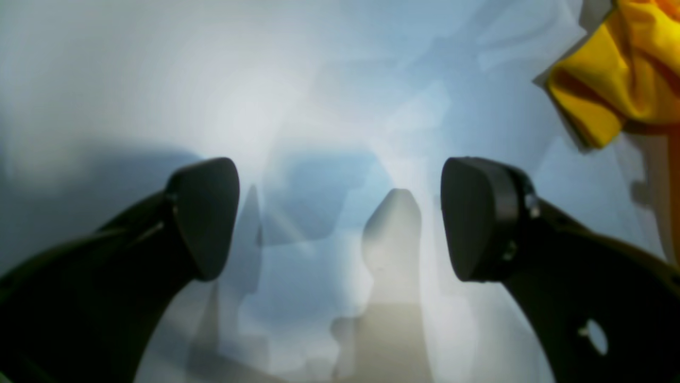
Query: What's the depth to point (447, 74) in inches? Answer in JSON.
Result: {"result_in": 5.7}
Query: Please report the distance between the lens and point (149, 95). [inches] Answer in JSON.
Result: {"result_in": 5.2}
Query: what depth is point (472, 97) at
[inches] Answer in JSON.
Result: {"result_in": 5.7}
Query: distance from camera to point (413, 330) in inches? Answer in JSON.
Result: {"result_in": 5.2}
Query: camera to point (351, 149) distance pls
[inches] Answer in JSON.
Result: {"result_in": 5.4}
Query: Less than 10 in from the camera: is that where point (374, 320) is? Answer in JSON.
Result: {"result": true}
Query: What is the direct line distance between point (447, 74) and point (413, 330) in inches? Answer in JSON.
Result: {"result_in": 4.9}
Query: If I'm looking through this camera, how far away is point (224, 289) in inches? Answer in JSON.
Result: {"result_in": 5.1}
